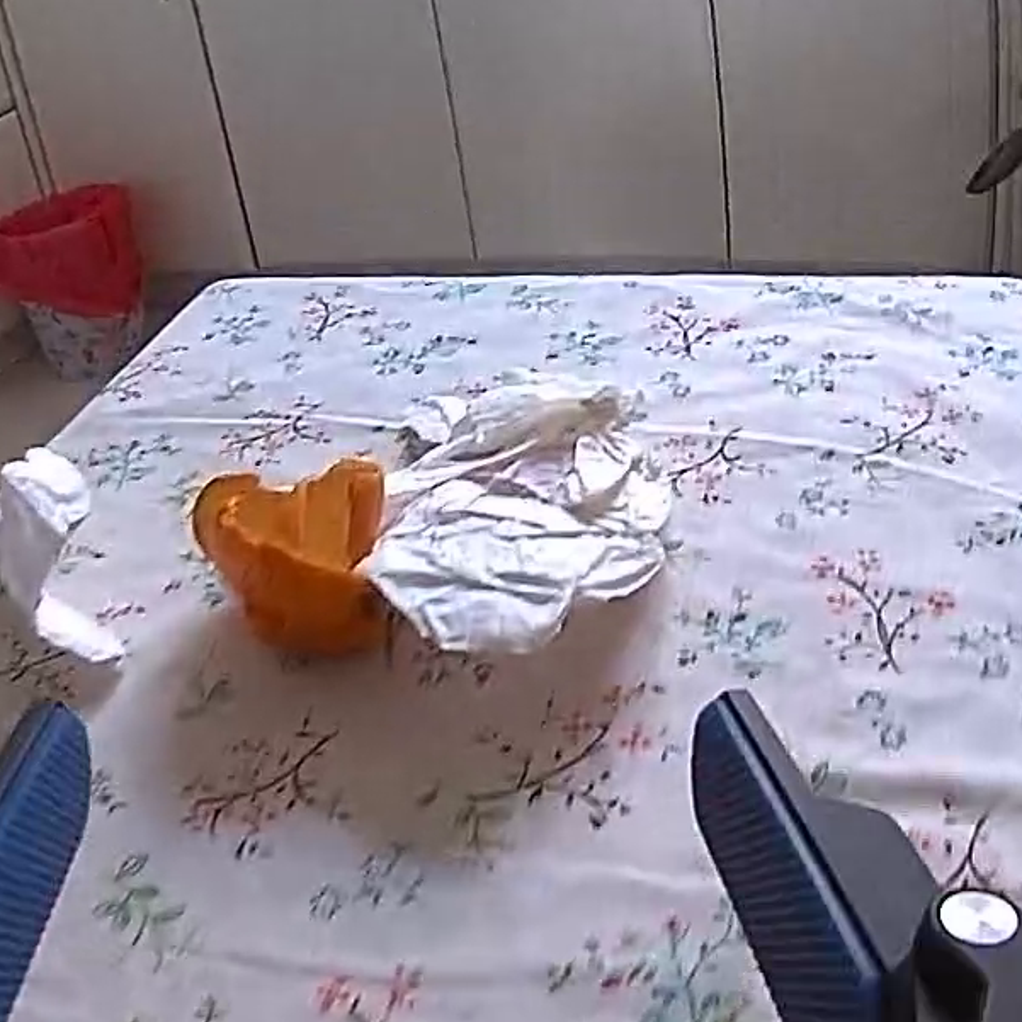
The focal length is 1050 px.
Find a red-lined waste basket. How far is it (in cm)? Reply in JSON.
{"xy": [67, 267], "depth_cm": 149.9}
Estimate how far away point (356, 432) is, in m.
0.482
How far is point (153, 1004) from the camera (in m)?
0.247
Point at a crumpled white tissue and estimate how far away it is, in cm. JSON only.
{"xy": [50, 539], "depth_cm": 34.2}
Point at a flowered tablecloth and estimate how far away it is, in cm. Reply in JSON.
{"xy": [563, 845], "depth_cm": 27.2}
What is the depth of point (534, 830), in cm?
27.9
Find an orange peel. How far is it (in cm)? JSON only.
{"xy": [305, 556], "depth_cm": 32.7}
